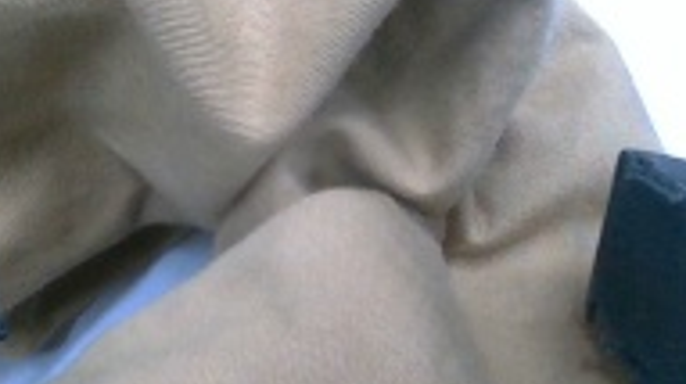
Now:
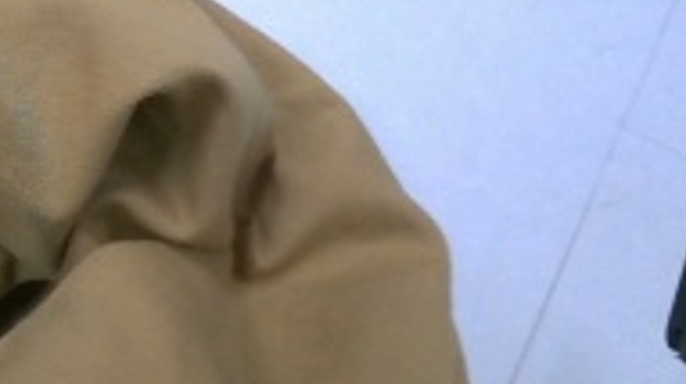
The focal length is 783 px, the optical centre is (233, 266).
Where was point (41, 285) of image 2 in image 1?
[175, 232]
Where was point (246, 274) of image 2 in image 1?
[452, 251]
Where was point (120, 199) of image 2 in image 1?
[342, 125]
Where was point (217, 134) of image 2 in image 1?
[507, 45]
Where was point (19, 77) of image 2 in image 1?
out of view
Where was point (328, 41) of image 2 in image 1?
out of view
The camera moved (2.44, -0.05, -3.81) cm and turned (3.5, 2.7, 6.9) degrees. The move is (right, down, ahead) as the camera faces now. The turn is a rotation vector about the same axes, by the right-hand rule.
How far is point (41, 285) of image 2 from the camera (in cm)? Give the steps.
Match in image 1: (175, 232)
Lens distortion: small
Corrected for the turn = (175, 232) rotated by (-3.5, -2.7, -6.9) degrees = (137, 289)
Disparity in x = 137 - 41 = 96 px
Pixels from centre = 137 - 233 = -96 px
Depth = (focal length · move right - pixels from centre · move ahead) / disparity = (783 · 2.44 - (-96) · (-3.81)) / 96 = (1910.52 - 365.76) / 96 = 1544.76 / 96 = 16.1 cm
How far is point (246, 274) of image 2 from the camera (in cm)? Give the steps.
Match in image 1: (452, 251)
Lens distortion: small
Corrected for the turn = (452, 251) rotated by (-3.5, -2.7, -6.9) degrees = (412, 275)
Disparity in x = 412 - 246 = 166 px
Pixels from centre = 412 - 233 = 179 px
Depth = (focal length · move right - pixels from centre · move ahead) / disparity = (783 · 2.44 - 179 · (-3.81)) / 166 = (1910.52 - (-681.99)) / 166 = 2592.51 / 166 = 15.6 cm
